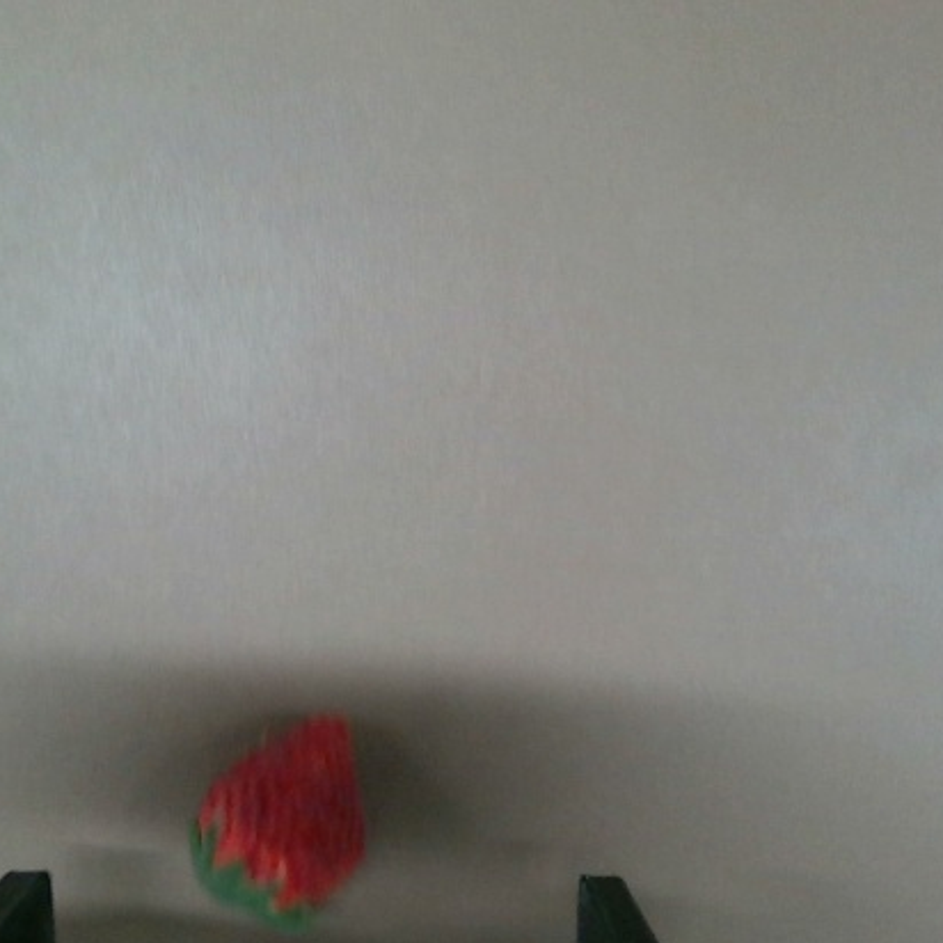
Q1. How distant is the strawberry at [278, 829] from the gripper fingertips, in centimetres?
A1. 1.6 cm.

